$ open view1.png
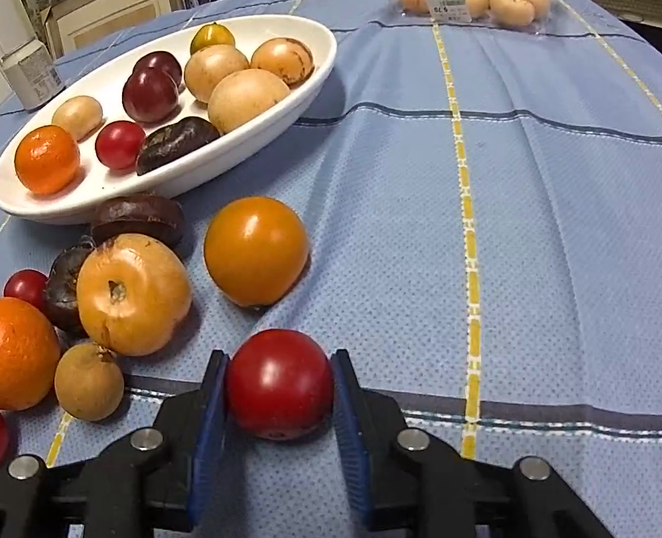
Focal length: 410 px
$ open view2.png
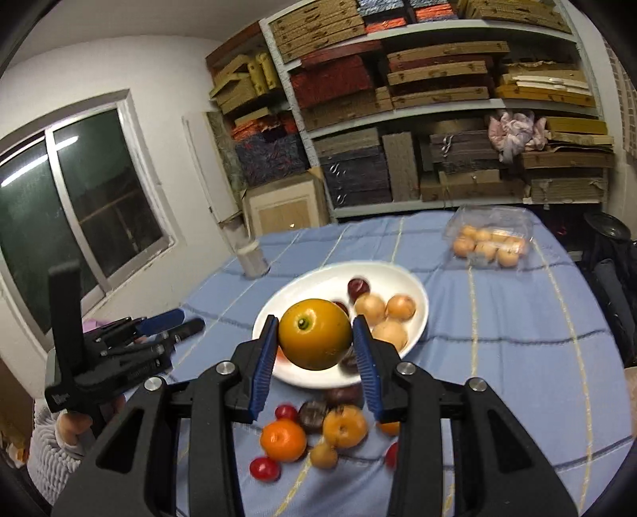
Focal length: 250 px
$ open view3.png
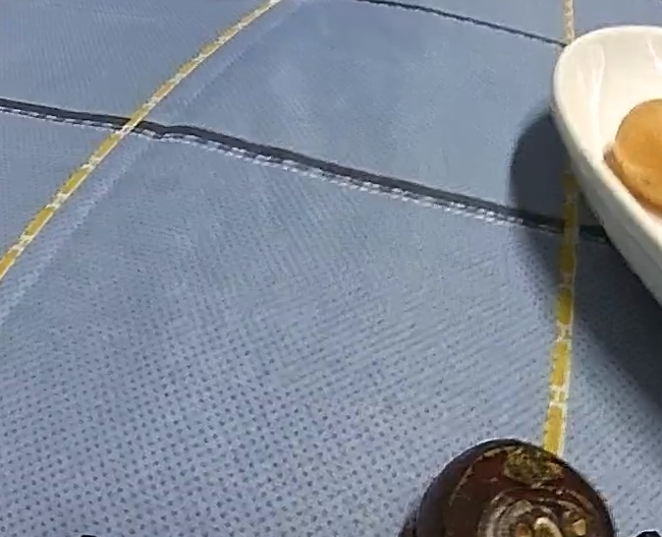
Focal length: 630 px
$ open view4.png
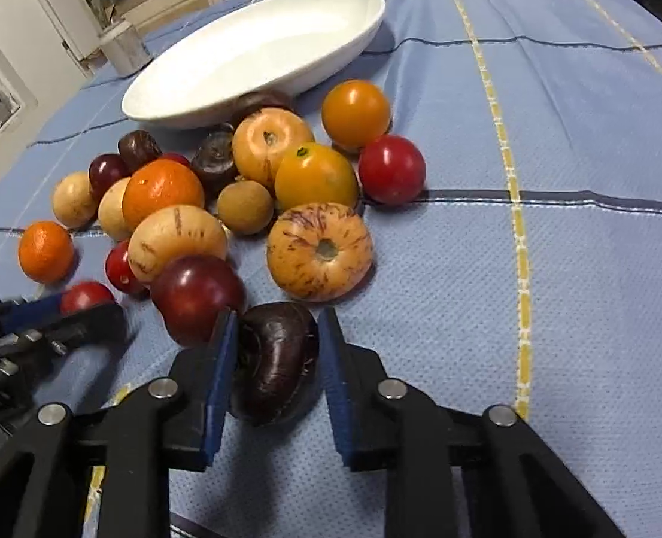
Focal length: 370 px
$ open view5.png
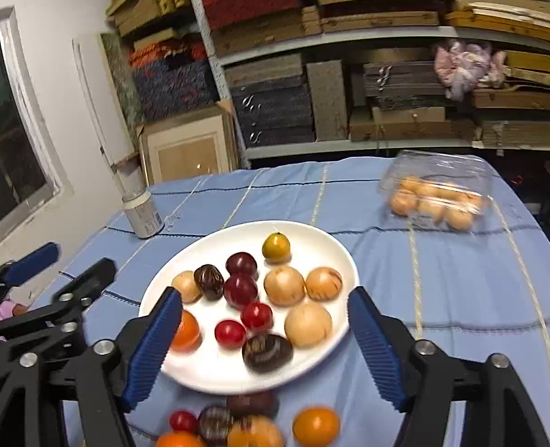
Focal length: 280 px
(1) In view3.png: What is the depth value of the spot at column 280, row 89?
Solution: 9.6 inches
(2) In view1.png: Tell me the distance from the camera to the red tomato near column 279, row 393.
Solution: 4.1 inches
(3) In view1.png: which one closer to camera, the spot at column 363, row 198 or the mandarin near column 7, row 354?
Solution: the mandarin near column 7, row 354
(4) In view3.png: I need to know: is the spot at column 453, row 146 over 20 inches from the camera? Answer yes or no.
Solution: no
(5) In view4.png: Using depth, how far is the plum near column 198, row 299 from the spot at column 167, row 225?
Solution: 1.6 inches
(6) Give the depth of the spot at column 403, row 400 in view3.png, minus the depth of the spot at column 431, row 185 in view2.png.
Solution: -41.4 inches
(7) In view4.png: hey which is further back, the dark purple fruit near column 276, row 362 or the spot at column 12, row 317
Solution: the spot at column 12, row 317
